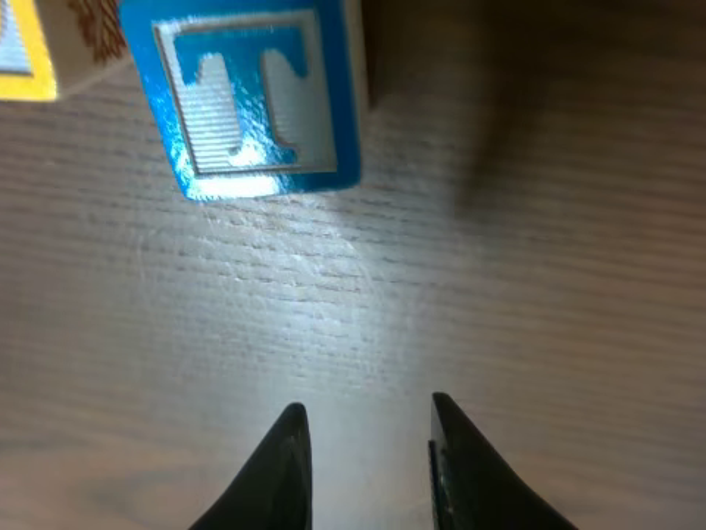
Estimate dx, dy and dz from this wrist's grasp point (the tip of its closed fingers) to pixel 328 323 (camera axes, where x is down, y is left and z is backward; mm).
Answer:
(-18, 7, -38)

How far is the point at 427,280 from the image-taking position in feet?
0.400

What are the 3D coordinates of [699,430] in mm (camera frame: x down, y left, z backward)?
(53, -110, -150)

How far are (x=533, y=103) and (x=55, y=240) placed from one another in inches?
4.68

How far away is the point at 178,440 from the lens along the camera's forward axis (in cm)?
17.0

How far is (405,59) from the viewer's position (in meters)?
0.092

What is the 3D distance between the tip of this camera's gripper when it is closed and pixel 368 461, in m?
0.084

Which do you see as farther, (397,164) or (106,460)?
(106,460)

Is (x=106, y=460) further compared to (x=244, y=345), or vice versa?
(x=106, y=460)

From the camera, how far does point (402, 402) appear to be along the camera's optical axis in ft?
0.493

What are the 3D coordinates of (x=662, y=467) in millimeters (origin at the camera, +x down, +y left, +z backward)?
(70, -107, -163)

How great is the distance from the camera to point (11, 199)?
0.116 meters

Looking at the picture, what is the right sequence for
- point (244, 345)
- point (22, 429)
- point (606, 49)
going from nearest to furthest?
point (606, 49)
point (244, 345)
point (22, 429)

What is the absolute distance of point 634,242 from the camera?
112 millimetres

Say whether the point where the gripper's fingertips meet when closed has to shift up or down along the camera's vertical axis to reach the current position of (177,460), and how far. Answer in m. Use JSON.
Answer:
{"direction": "down", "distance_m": 0.038}

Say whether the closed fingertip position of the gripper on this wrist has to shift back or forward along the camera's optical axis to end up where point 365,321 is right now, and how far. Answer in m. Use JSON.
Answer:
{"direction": "forward", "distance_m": 0.036}

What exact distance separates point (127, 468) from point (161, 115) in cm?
16.4

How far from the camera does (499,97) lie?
9.5cm

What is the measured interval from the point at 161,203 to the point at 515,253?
0.282ft

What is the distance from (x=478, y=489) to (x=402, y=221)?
2.57 inches

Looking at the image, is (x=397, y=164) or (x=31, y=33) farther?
(x=397, y=164)

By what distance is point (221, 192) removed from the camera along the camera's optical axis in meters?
0.073

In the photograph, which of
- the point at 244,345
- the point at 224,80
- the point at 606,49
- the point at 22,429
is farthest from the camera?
the point at 22,429

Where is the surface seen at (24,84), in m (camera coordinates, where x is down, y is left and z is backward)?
(-0.026, 0.047, -0.068)

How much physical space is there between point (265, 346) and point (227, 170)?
0.079 meters

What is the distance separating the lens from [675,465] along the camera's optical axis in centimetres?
16.1
